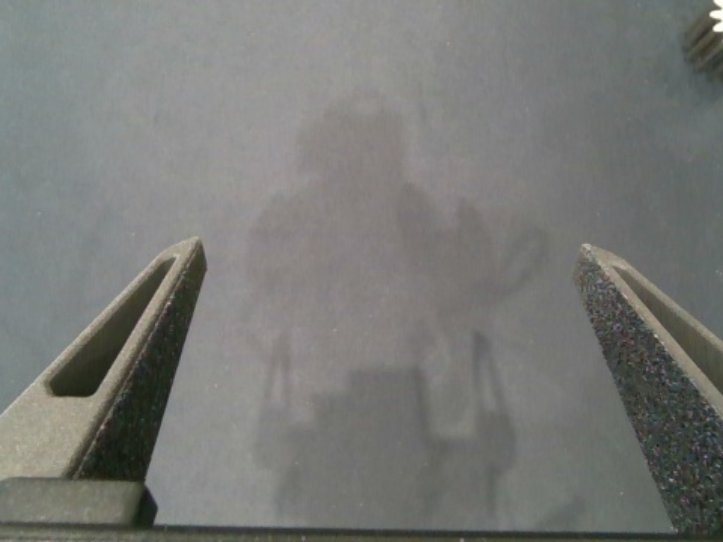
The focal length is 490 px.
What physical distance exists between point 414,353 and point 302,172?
12.0 cm

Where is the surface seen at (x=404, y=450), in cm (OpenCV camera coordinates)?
(2.2, 9.3, 25.4)

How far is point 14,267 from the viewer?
274 mm

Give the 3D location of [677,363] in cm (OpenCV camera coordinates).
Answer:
(5.5, 1.6, 8.6)

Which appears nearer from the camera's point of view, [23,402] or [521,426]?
[23,402]

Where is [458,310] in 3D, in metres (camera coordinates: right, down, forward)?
(0.052, 0.021, 0.265)

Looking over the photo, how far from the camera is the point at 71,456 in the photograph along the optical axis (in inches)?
2.58

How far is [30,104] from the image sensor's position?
0.956ft

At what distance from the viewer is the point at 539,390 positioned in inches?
10.12

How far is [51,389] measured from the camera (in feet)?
0.253

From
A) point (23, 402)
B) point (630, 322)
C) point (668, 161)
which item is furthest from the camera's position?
point (668, 161)

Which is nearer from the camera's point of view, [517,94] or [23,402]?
[23,402]

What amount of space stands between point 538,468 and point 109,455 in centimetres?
23.1

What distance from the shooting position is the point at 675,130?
278mm

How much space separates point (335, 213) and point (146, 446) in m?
0.201

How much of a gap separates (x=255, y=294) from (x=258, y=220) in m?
0.042

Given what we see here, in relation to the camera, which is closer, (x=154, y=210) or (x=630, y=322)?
(x=630, y=322)

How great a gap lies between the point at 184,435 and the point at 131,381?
0.200 metres

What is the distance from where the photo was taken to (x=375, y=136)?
283mm

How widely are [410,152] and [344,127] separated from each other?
42 millimetres

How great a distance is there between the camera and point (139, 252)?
0.901 feet

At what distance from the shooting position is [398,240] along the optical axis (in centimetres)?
27.2

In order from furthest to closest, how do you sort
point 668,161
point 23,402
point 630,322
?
point 668,161, point 630,322, point 23,402
